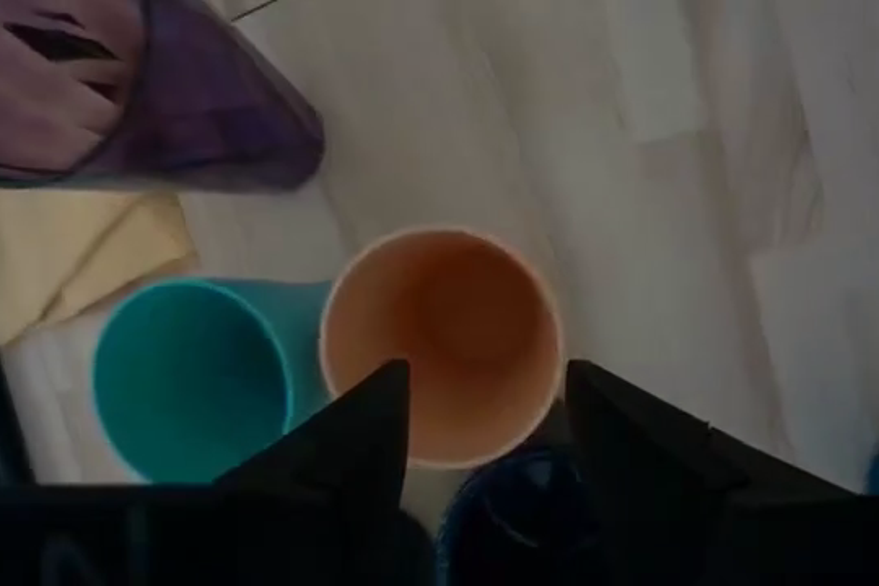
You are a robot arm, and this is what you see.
Input: Sliding the orange cup at pixel 484,298 straight sideways in the image until it meets the purple tumbler at pixel 93,104, which direction would it travel: left or right?
Output: left
Input: Sorting the teal cup at pixel 205,375 and the purple tumbler at pixel 93,104 by pixel row counted from the top, smallest first, which ends up first in the list: the teal cup at pixel 205,375 or the purple tumbler at pixel 93,104?
Output: the purple tumbler
Input: If the arm adds an item to the left end of the row formed by the teal cup at pixel 205,375 and the orange cup at pixel 484,298, which one does it go next to, the orange cup at pixel 484,298 or the teal cup at pixel 205,375?
Output: the teal cup
Input: If you cut the picture in two and binned the half with the purple tumbler at pixel 93,104, which half, right or left, did you bin?
Output: left
